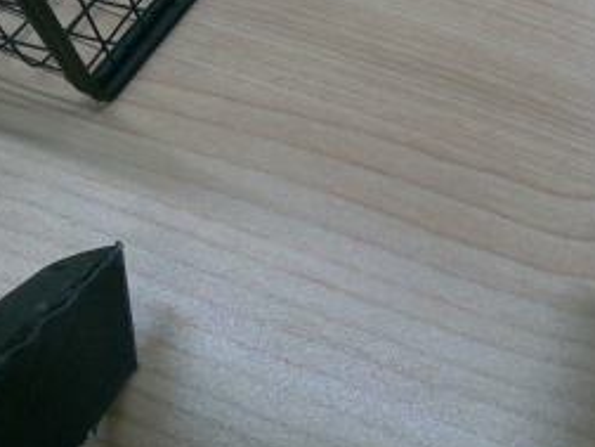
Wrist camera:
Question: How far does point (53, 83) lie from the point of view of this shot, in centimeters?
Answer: 13.1 cm

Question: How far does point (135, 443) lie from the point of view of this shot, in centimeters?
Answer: 9.1 cm

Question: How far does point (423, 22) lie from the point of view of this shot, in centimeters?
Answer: 13.4 cm

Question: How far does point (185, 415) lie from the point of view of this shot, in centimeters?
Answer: 9.3 cm

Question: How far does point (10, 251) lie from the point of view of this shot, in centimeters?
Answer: 11.0 cm

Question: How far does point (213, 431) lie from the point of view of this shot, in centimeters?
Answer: 9.1 cm

